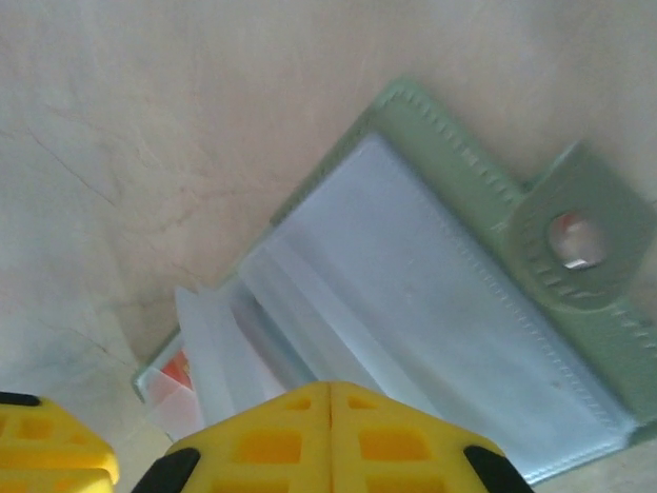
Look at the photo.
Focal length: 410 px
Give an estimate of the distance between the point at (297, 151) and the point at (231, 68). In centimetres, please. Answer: 3.6
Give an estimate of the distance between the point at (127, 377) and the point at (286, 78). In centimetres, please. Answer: 14.4
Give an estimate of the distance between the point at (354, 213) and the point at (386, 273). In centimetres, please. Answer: 2.0
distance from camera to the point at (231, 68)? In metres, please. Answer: 0.133
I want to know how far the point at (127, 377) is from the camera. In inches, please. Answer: 7.1
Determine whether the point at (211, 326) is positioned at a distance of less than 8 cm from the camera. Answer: No.
